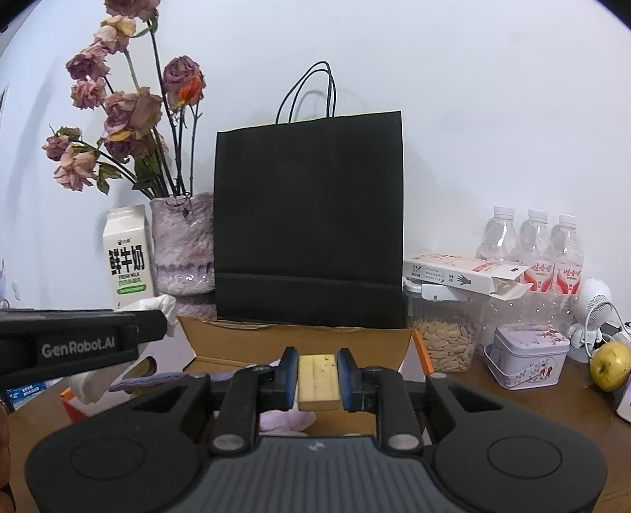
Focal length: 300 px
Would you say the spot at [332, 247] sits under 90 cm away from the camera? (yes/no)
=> yes
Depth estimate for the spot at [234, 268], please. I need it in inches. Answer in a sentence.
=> The spot at [234, 268] appears at a camera distance of 15.5 in.
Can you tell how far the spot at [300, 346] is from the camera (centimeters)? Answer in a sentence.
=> The spot at [300, 346] has a depth from the camera of 36.1 cm.
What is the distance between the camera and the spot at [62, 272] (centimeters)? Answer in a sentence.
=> The spot at [62, 272] has a depth from the camera of 68.6 cm.
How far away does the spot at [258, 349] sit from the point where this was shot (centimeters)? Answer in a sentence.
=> The distance from the camera to the spot at [258, 349] is 37.4 cm.
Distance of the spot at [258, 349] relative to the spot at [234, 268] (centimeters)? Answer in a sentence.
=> Between the spot at [234, 268] and the spot at [258, 349], the distance is 11.3 cm.
